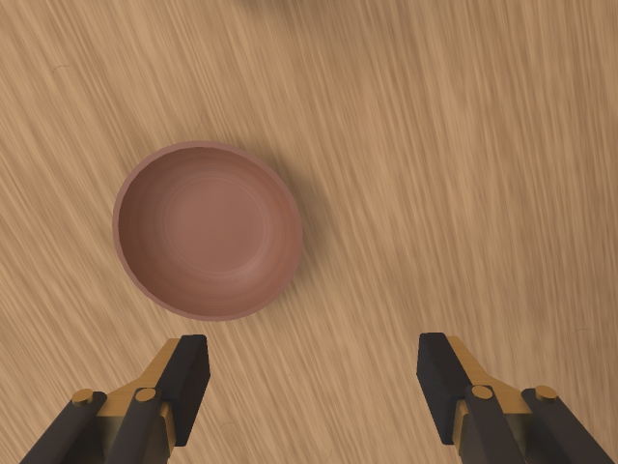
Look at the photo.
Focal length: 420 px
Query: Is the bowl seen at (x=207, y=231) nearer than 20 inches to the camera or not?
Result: Yes.
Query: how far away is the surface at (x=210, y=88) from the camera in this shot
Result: 8.2 inches.
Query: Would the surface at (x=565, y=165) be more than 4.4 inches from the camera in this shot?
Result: Yes.
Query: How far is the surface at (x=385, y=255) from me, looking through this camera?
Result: 9.3 inches.
